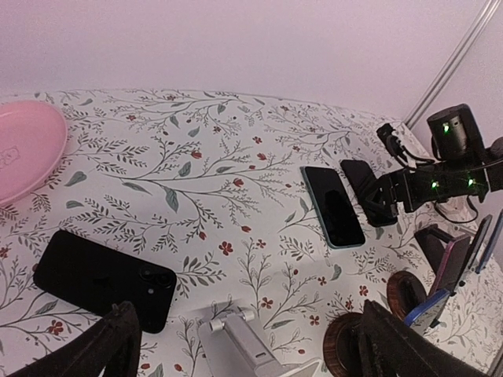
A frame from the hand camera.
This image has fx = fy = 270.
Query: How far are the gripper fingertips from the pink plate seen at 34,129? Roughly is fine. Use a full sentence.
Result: The pink plate is located 402 mm from the end effector's fingertips.
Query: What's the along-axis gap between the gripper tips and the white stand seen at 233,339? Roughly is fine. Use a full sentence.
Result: The remaining forward travel before the fingers are even with the white stand seen at 233,339 is 68 mm.
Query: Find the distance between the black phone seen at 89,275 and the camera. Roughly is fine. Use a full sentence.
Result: The black phone seen at 89,275 is at a depth of 226 mm.
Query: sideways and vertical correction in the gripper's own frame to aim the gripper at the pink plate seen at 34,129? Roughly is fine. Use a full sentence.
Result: The sideways and vertical offset from the gripper's axis to the pink plate seen at 34,129 is 318 mm left and 30 mm up.
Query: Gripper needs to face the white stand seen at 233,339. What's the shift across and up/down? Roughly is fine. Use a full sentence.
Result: To center the white stand seen at 233,339 on the tool axis, the gripper moves 15 mm left and 126 mm down.
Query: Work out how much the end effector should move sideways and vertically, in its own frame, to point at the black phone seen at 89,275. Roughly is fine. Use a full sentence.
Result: Aligning the claw with the black phone seen at 89,275 in gripper coordinates takes 160 mm left and 92 mm down.
